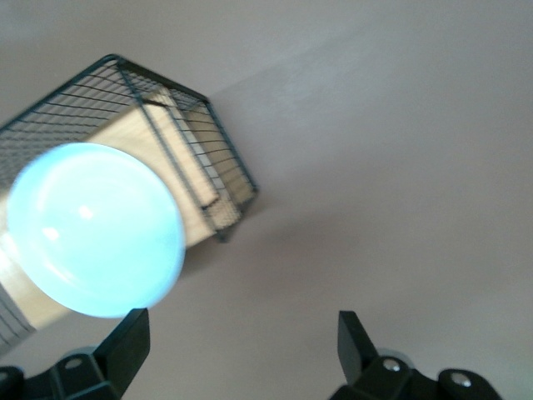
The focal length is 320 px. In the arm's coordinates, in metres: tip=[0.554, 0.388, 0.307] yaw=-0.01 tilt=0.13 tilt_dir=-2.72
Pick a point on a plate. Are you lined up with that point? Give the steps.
Plate: pixel (92, 229)
Spot straight below the gripper: (283, 206)
Error right in the image ≈ -0.172 m
Error up in the image ≈ 0.009 m, after correcting for the viewing angle (in raw pixels, the point is below the landing spot)
Image right, in the arm's axes = (cos(yaw), sin(yaw)) = (cos(-0.01), sin(-0.01)) = (1.000, -0.010)
Image up, in the arm's axes = (-sin(yaw), cos(yaw)) = (0.010, 1.000)
Move = error right × image right + error up × image up = -0.172 × (1.000, -0.010) + 0.009 × (0.010, 1.000) = (-0.172, 0.011) m
New position = tip + move = (0.554, 0.388) + (-0.172, 0.011) = (0.382, 0.399) m
Distance to move = √((-0.172)² + 0.011²) = 0.172 m
Lined up (within 0.02 m)? 0.172 ≥ 0.02, so no
